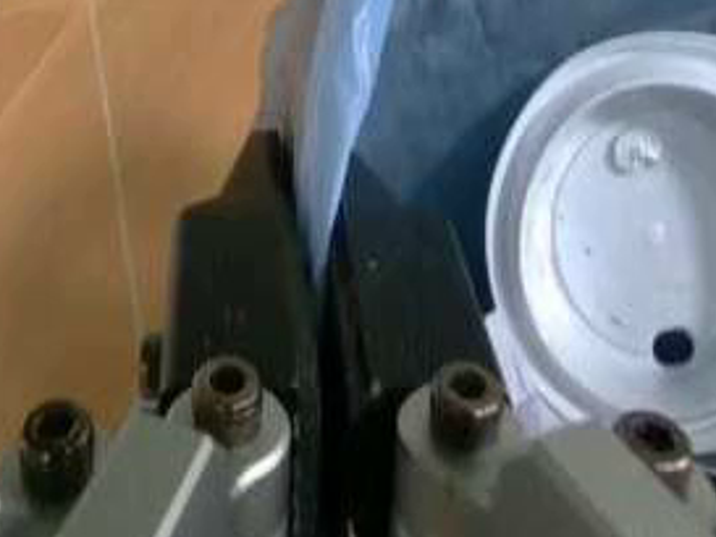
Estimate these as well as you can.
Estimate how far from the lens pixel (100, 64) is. Maybe 51.9 centimetres.
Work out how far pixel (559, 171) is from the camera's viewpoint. Its depth is about 24.4 centimetres.
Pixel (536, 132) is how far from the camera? Looks like 23.9 centimetres.
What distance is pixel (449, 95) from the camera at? That's 23.1 centimetres.
